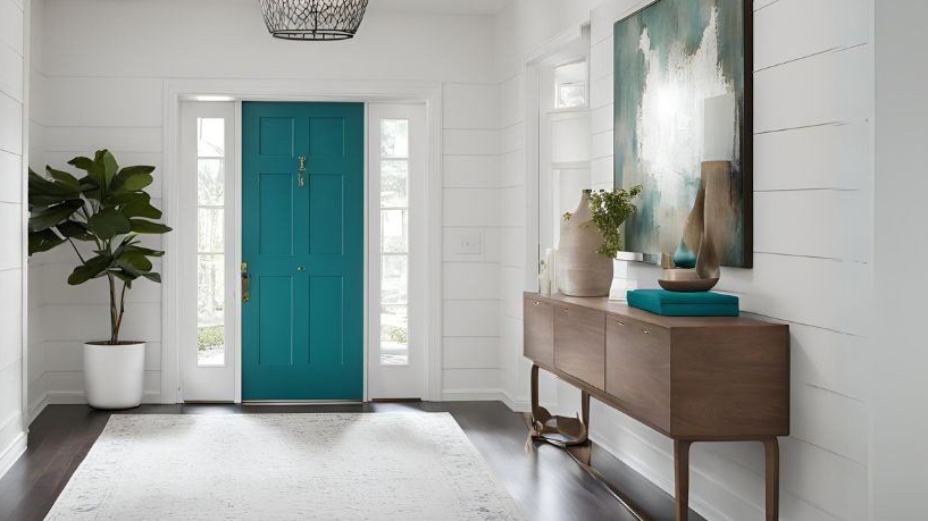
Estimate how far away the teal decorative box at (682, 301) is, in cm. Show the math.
Edge pixels: (626, 301), (738, 306)
Actual size ≈ 38.9 cm
Apparent size = √((738 − 626)² + (306 − 301)²) = 112 px
Focal length ≈ 820 px
Depth = focal length × actual size / apparent size = 820 × 38.9 / 112 = 284.8 cm
